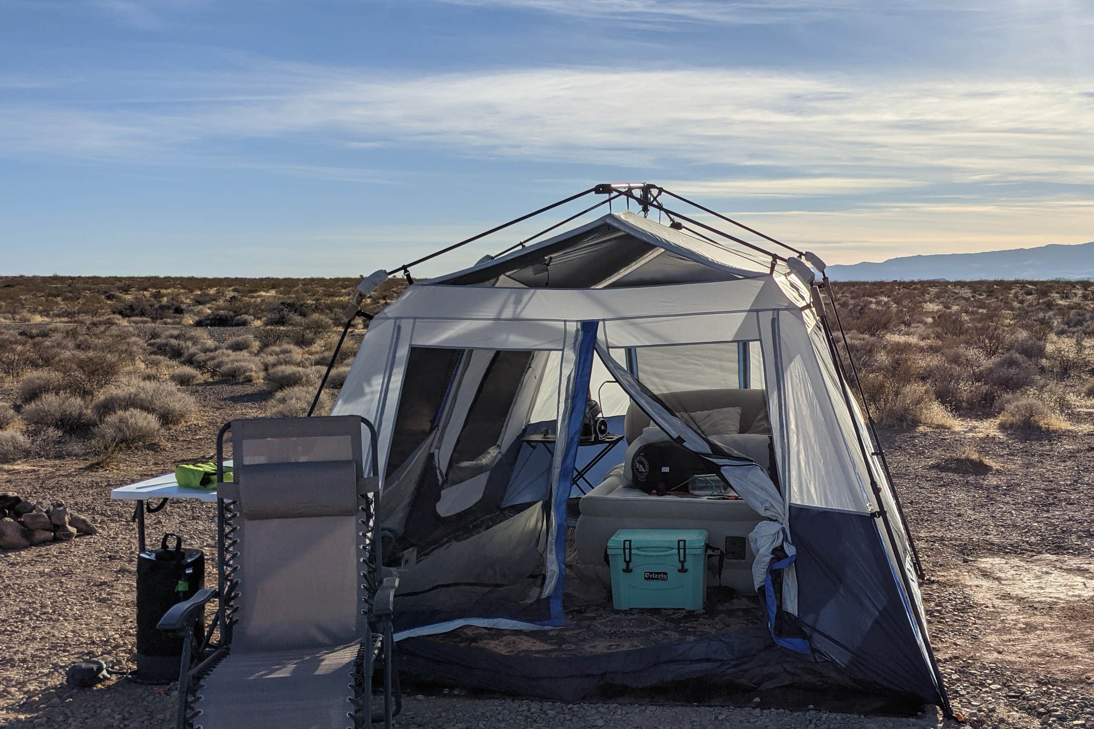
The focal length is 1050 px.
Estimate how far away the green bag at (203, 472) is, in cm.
616.4
